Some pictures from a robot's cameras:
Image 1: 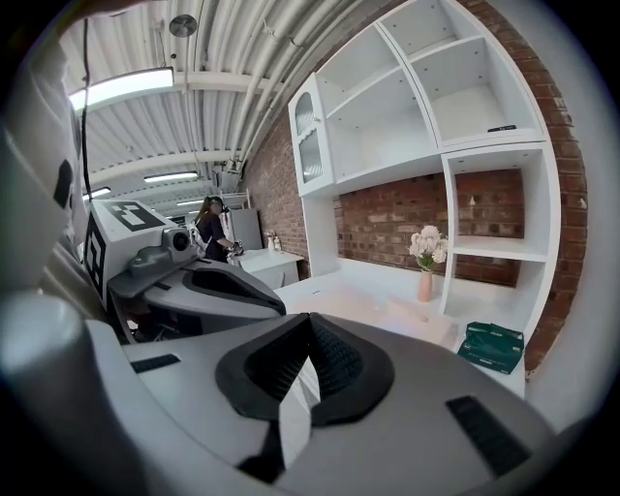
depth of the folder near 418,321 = 374 mm
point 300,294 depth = 717 mm
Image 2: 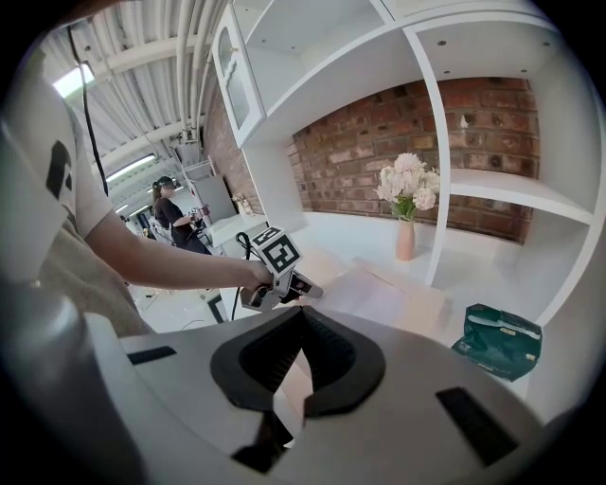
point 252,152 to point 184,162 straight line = 4402 mm
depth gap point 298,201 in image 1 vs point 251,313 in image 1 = 1394 mm
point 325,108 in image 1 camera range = 554 mm
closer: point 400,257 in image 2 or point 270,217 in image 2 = point 400,257 in image 2
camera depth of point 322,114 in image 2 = 434 mm
